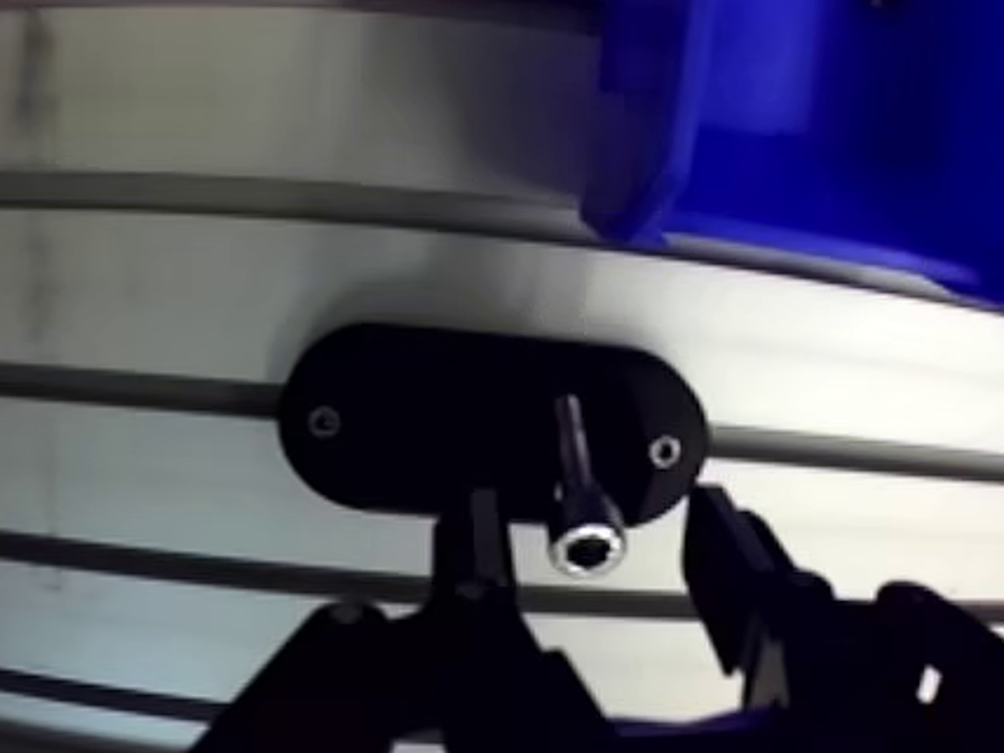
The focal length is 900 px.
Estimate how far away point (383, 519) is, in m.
0.232
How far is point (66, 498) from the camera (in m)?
0.229
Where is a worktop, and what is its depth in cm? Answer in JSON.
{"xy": [38, 292], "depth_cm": 20.8}
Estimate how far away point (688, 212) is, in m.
0.169
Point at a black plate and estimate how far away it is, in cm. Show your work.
Pixel: (388, 421)
Opposite edges: (275, 407), (707, 446)
Apparent size = sqrt((707 - 275)^2 + (446 - 407)^2) = 434 px
Real size ≈ 10.5 cm
Depth = focal length * real size / apparent size = 900 * 10.5 / 434 = 21.8 cm
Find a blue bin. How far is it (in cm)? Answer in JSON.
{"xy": [857, 130], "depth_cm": 19.3}
